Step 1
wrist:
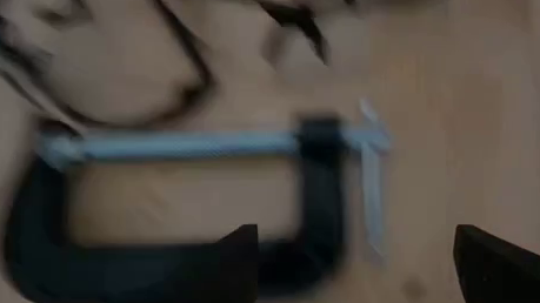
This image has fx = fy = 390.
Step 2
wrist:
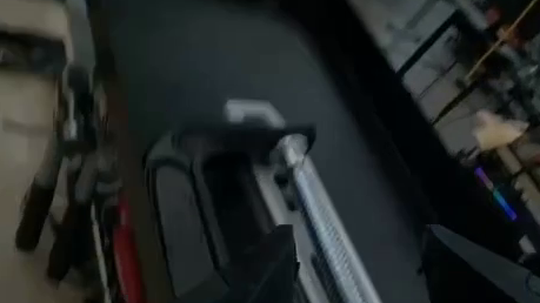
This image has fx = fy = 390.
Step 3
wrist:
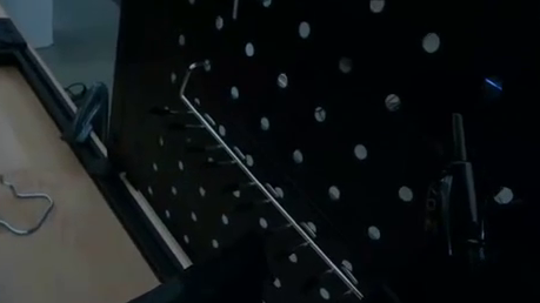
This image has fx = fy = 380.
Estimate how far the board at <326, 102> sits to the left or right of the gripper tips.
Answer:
left by 0.5 cm
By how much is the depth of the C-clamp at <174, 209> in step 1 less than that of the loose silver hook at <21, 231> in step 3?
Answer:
17.2 cm
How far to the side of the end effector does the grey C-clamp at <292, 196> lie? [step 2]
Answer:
left by 2.3 cm
